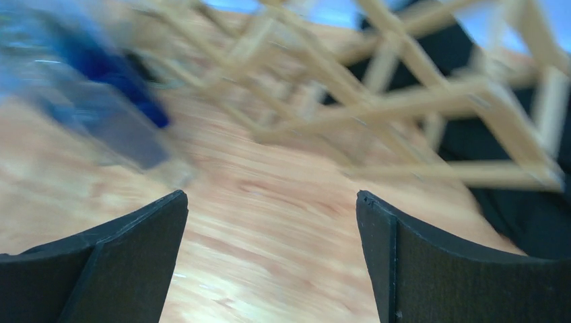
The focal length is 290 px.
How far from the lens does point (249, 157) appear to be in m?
0.455

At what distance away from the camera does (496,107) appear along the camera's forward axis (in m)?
0.202

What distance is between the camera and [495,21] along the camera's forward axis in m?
0.231

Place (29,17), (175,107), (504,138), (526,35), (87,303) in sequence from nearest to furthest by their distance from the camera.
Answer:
(87,303), (504,138), (526,35), (29,17), (175,107)

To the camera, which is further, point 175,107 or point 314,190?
point 175,107

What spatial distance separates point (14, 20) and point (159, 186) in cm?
26.0

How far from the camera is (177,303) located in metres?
0.380

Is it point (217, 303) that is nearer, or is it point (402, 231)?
point (402, 231)

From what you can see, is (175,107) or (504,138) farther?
(175,107)

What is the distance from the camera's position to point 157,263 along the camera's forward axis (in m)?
0.113

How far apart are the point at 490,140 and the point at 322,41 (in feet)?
1.049

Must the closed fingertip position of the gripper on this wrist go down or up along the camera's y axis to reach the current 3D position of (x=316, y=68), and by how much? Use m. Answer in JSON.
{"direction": "up", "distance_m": 0.101}

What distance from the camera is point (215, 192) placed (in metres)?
0.439

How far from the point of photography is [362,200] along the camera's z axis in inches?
5.44

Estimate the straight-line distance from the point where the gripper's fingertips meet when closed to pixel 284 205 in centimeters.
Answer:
27.1

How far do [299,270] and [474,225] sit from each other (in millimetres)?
233

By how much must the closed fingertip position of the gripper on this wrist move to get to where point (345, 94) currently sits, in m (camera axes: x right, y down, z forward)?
(0.064, -0.080, 0.118)

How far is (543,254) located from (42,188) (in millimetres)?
715

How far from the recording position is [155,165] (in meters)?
0.468

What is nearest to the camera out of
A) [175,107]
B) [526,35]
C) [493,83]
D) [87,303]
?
[87,303]

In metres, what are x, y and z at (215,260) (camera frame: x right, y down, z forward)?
(-0.093, 0.138, 0.397)

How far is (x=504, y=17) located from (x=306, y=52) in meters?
0.165

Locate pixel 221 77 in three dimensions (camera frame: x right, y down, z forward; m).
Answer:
(-0.068, -0.091, 0.321)

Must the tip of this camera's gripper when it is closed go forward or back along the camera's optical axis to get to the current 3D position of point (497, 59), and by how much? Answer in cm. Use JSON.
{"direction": "forward", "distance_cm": 5.8}

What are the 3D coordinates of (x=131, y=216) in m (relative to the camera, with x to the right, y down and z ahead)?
(-0.055, 0.021, 0.105)

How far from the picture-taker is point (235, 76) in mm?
314

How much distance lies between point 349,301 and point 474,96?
0.896ft
